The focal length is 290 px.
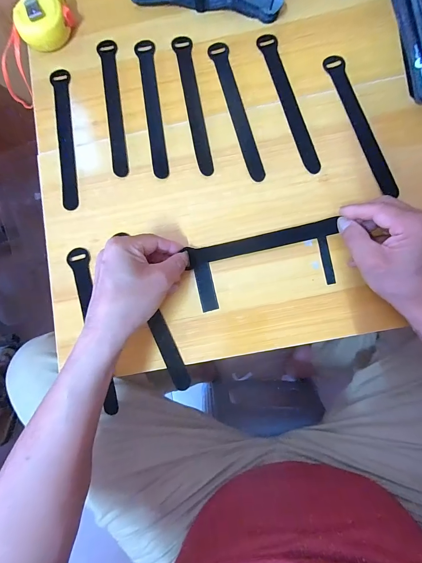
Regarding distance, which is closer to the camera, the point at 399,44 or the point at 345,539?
the point at 345,539

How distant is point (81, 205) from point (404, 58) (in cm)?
44.3

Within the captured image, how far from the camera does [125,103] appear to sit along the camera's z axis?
38.4 centimetres

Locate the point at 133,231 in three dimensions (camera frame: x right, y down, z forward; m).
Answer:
(-0.096, -0.062, 0.362)

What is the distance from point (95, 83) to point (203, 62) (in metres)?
0.146

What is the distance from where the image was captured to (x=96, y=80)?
1.271 ft

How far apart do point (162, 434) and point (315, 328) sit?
0.853 feet

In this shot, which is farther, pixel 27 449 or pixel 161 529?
pixel 161 529

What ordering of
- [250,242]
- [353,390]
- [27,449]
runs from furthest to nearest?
[353,390], [250,242], [27,449]

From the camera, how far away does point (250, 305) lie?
33.6cm

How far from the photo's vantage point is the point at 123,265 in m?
0.270

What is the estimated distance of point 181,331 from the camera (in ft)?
1.105

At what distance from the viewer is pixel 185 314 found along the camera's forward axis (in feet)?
1.116

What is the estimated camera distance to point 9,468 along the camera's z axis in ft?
0.762

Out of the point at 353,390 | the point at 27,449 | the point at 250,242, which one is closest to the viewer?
the point at 27,449

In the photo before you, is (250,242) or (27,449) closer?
(27,449)

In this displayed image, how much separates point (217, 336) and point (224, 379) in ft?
1.696

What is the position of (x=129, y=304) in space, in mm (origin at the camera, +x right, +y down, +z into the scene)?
(-75, 21, 266)

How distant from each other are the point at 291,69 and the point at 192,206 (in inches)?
8.54

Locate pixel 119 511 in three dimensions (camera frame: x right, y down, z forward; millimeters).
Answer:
(-115, 290, 365)

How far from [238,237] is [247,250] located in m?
0.019

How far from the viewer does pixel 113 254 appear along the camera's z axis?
274 millimetres

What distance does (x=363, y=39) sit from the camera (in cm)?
37.0
